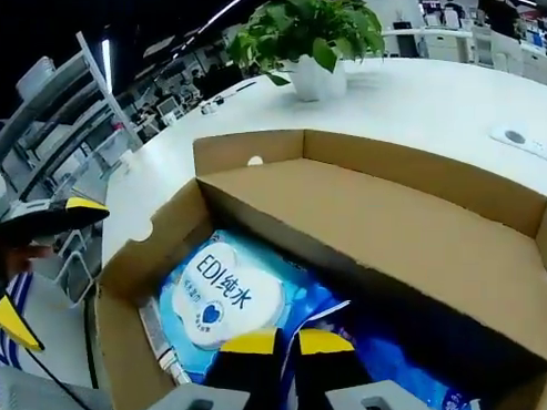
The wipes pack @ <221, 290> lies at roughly 156 mm from the camera.
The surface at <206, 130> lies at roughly 758 mm from the camera.
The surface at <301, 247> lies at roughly 128 mm from the camera.
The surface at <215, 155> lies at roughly 235 mm from the camera.
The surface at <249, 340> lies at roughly 87 mm from the camera.
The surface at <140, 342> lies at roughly 159 mm from the camera.
